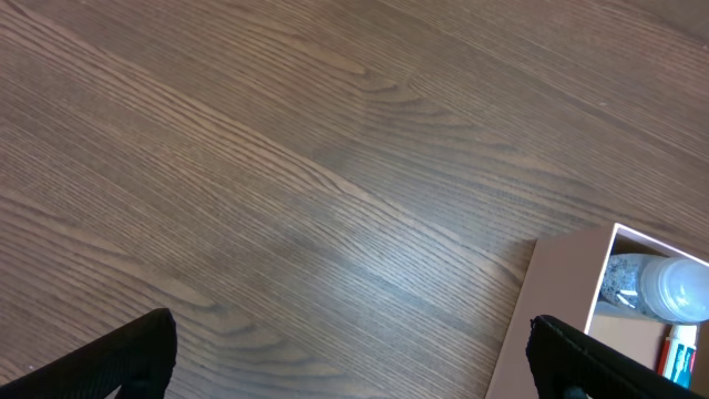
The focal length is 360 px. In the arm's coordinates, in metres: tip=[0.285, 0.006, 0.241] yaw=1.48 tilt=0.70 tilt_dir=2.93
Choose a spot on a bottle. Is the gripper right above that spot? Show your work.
Bottle: pixel (654, 286)
Spot straight below the gripper: (326, 299)
Offset right in the picture ≈ 0.218 m
Offset up in the picture ≈ 0.014 m
Picture right, in the arm's axes = (cos(yaw), sin(yaw)) = (cos(1.48), sin(1.48)) = (0.091, 0.996)
Picture up, in the arm's axes = (-sin(yaw), cos(yaw)) = (-0.996, 0.091)
Move = offset right × picture right + offset up × picture up = 0.218 × (0.091, 0.996) + 0.014 × (-0.996, 0.091) = (0.006, 0.218) m
Target = tip + move = (0.285, 0.006) + (0.006, 0.218) = (0.291, 0.224) m
Distance to move = √(0.006² + 0.218²) = 0.218 m
Lined up (within 0.02 m)? 0.218 ≥ 0.02, so no
